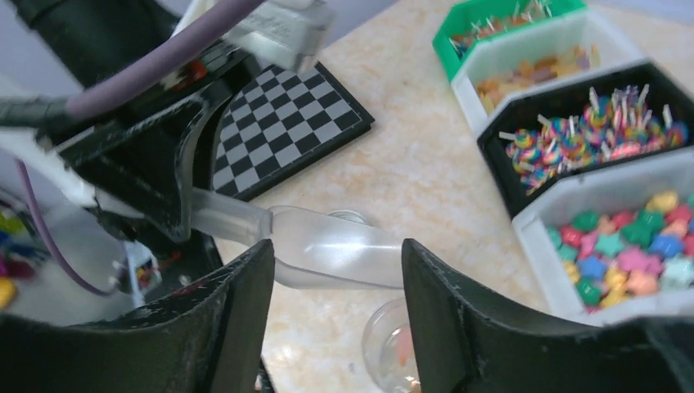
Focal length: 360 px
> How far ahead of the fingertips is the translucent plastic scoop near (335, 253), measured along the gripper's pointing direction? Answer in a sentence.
Moving straight along its axis, the tool tip reaches the level of the translucent plastic scoop near (335, 253) after 0.040 m.
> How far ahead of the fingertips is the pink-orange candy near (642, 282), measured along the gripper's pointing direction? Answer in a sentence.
Moving straight along its axis, the tool tip reaches the level of the pink-orange candy near (642, 282) after 0.054 m.
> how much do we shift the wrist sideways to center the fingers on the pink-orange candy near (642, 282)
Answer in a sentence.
The left/right gap between the gripper fingers and the pink-orange candy near (642, 282) measures 0.251 m to the right.
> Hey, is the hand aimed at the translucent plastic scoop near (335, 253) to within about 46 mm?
No.
